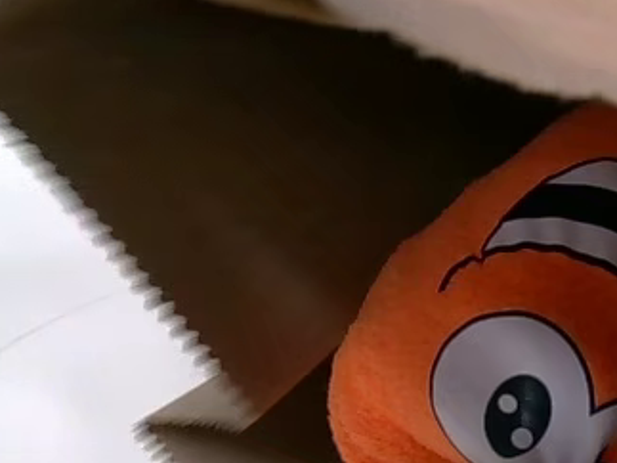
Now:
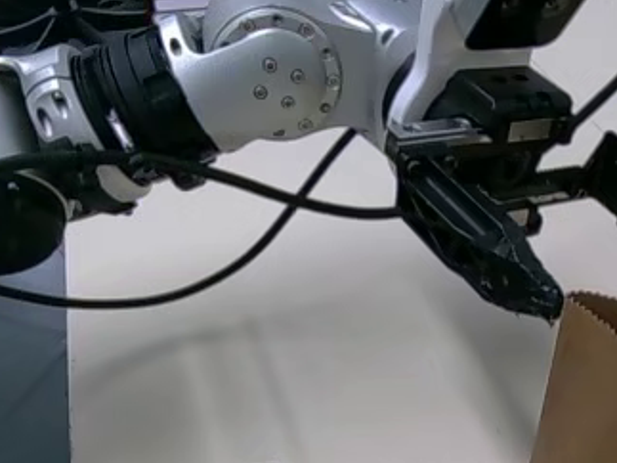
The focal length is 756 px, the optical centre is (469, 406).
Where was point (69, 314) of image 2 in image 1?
out of view
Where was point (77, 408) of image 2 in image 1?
out of view
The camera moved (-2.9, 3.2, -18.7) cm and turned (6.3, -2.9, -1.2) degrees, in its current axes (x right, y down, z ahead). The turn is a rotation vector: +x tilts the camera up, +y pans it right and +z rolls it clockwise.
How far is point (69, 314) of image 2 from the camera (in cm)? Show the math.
Same point in image 1: out of view, so can't triangulate
Depth ≈ 39.1 cm
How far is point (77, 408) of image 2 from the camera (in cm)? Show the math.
Same point in image 1: out of view, so can't triangulate
Depth ≈ 35.4 cm
